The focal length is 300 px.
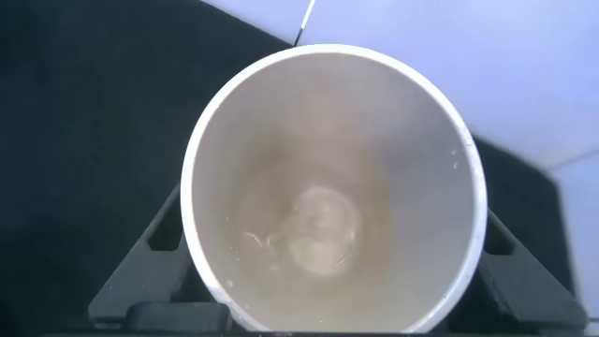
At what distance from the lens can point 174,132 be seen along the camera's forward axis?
27.5 cm

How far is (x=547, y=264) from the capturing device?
352 millimetres

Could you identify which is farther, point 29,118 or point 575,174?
point 575,174

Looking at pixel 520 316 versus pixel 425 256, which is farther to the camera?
pixel 425 256

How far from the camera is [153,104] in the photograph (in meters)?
0.279

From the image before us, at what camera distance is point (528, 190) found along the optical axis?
1.338 ft

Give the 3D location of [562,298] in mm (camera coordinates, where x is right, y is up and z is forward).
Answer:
(59, -28, 67)

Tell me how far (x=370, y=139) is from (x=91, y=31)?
12.38 inches

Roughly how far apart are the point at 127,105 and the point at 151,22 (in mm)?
109

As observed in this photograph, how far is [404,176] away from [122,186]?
8.67 inches

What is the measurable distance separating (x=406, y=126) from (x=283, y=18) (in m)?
0.314

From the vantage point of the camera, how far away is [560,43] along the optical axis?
302 mm

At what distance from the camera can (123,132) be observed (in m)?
0.257

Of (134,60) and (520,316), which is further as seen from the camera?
(134,60)

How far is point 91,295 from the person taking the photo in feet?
0.675

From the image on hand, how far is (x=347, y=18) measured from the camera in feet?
1.109

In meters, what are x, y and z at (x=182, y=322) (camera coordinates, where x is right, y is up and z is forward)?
(-0.024, -0.031, 0.062)
